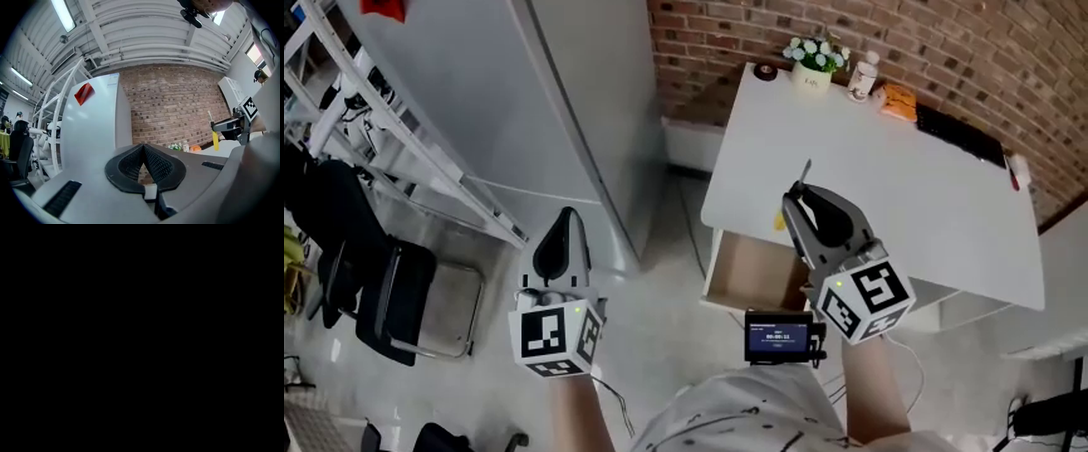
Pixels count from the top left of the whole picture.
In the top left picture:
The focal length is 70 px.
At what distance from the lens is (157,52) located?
3.424 feet

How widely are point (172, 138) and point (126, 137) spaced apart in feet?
2.087

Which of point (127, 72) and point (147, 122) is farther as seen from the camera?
point (127, 72)

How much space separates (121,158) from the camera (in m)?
0.060

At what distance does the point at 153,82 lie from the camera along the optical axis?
1126 mm

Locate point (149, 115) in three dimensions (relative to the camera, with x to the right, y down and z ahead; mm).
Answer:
(110, 60, 941)

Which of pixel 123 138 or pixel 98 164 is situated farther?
pixel 123 138

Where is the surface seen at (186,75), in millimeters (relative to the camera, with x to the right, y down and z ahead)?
(951, -768, 1146)

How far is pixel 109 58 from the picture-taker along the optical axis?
1149 mm

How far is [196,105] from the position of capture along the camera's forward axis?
92.8cm

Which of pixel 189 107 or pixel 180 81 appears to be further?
pixel 180 81

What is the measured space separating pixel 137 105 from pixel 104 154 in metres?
0.801

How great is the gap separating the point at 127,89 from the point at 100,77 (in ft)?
2.300

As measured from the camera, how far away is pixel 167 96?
1014 millimetres

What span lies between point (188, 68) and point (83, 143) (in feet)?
6.884

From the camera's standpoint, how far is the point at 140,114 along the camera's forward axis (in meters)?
0.954

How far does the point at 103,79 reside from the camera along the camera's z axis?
1.368ft
